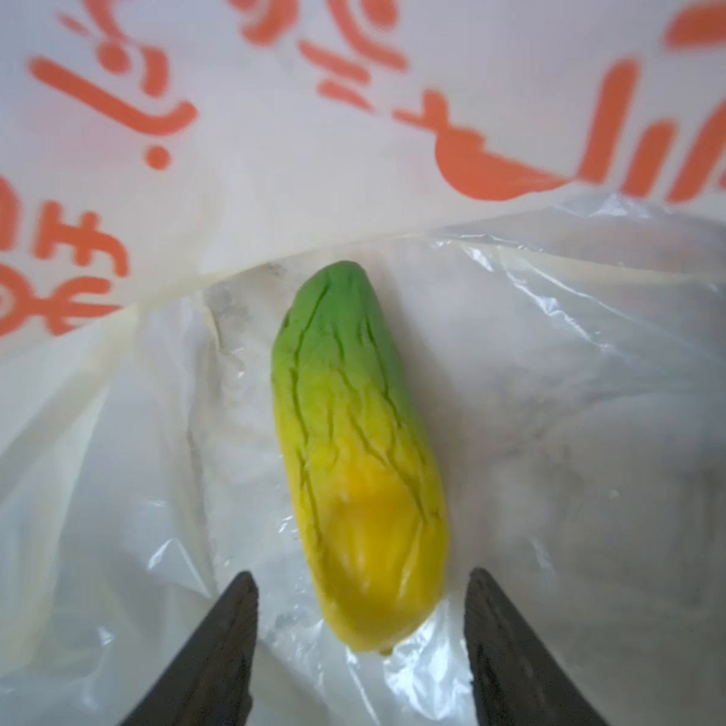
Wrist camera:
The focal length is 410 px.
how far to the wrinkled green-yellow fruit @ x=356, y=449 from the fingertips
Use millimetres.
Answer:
40
